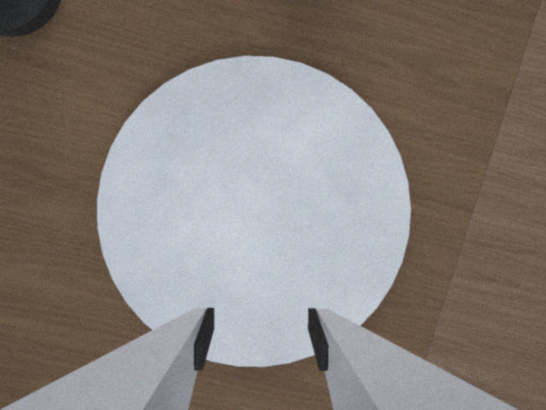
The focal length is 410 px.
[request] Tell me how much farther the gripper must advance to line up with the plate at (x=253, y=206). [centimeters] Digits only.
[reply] 22.3
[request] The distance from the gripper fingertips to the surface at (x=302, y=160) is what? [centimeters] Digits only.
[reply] 23.1
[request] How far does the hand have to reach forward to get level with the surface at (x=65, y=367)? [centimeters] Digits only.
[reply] 22.4
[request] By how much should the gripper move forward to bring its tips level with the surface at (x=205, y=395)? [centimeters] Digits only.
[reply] 22.7
